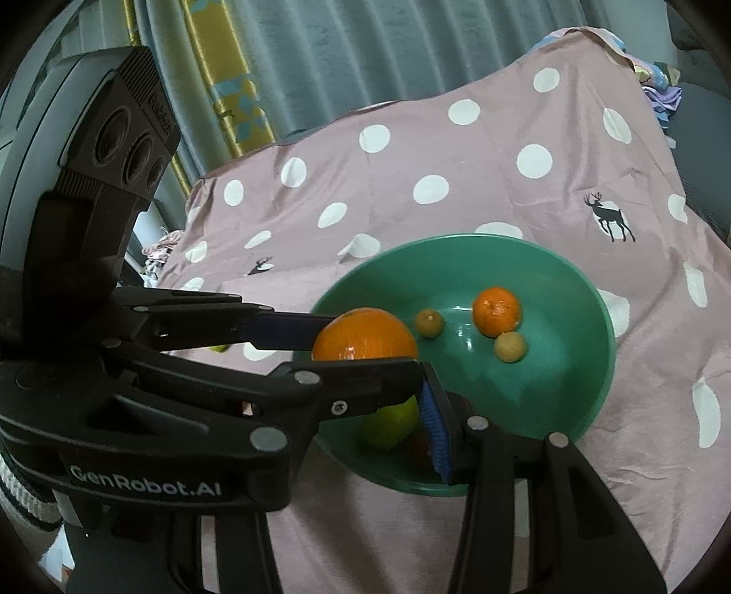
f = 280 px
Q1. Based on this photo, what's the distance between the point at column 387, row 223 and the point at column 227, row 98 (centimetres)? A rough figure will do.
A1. about 92 cm

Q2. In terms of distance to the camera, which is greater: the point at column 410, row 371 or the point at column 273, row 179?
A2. the point at column 273, row 179

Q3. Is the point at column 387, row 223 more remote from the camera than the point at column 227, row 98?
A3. no

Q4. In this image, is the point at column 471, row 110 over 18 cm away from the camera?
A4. yes

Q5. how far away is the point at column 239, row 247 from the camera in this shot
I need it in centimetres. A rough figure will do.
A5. about 62 cm

